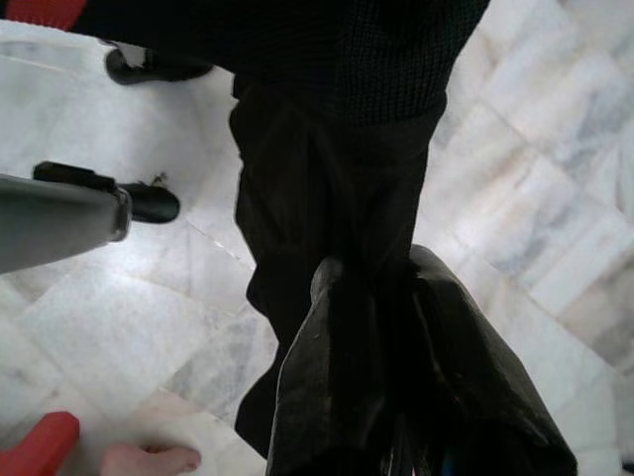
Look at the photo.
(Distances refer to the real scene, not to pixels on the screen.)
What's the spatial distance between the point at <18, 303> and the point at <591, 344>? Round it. 1.28 m.
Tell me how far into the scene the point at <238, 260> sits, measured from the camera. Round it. 0.81 m.
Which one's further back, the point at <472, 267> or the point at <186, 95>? The point at <472, 267>.
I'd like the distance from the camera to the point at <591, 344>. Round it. 1.01 m.
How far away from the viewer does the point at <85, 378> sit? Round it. 0.79 m.
